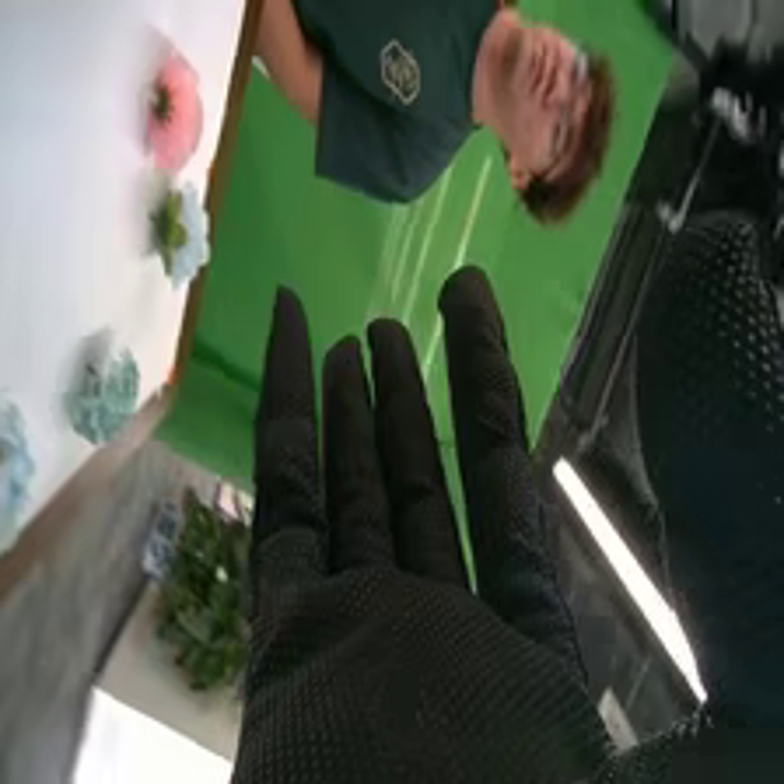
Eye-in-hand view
As a diptych made by cutting this image in two, which panel shows the pink flower at 176,103, right or left?
=> Left
Which side of the image has the pink flower at 176,103 in it, right or left?
=> Left
